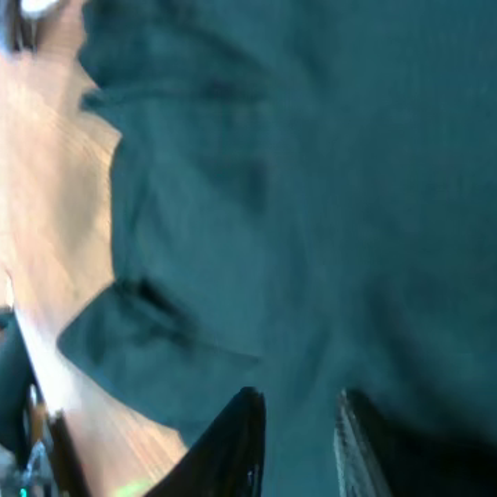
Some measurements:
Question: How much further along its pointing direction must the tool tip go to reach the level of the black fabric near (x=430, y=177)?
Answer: Still 2.0 inches.

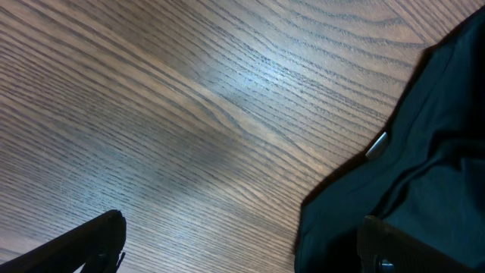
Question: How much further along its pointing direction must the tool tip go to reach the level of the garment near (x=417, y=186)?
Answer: Still 4.7 inches.

